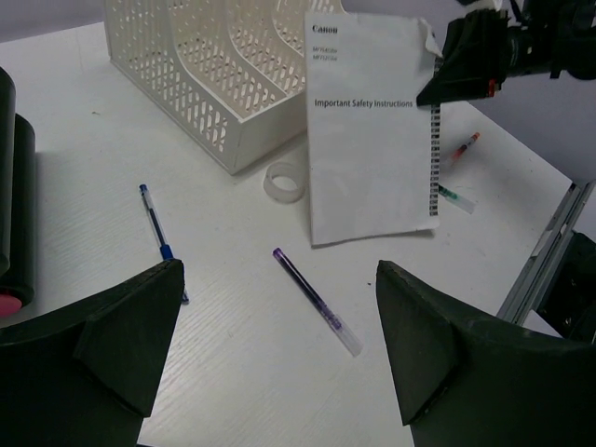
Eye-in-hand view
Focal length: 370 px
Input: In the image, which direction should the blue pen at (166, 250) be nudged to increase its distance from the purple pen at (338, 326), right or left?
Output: left
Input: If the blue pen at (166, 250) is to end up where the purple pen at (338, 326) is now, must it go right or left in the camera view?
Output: right
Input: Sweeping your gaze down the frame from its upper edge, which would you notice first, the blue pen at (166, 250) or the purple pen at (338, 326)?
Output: the blue pen
